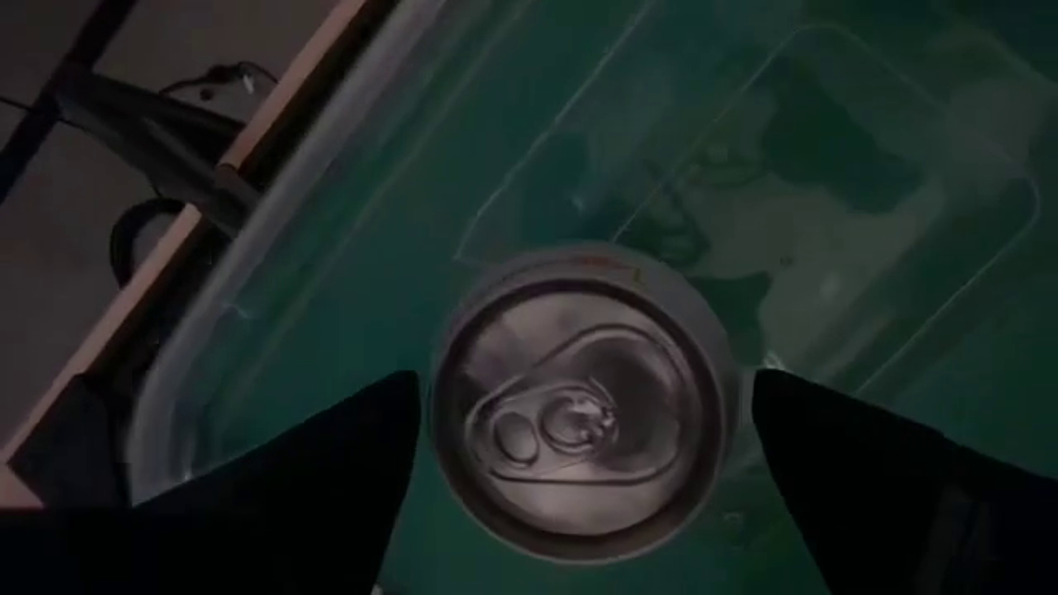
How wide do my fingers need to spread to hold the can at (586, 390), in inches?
2.2
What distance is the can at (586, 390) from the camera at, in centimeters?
9.9
